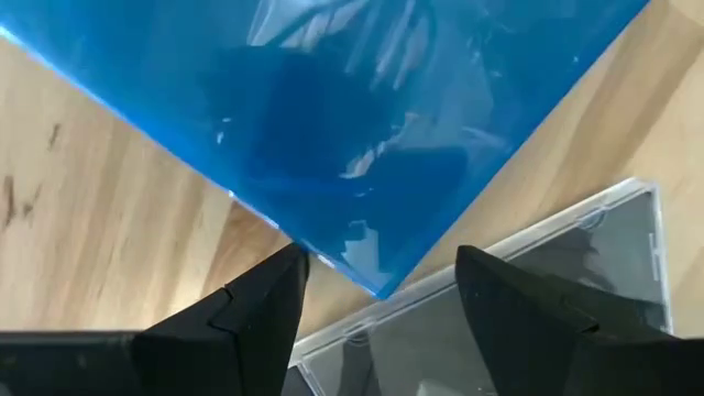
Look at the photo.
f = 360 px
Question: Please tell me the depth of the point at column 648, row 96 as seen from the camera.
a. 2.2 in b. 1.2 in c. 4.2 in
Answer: c.

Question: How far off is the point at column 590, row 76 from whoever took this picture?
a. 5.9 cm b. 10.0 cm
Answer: b.

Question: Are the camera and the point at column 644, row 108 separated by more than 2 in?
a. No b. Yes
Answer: b.

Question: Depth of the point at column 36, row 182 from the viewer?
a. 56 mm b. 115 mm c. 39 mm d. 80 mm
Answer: d.

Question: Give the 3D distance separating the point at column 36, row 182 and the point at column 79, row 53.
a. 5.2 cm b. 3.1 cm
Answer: b.

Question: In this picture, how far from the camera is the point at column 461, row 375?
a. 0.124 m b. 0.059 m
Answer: a.

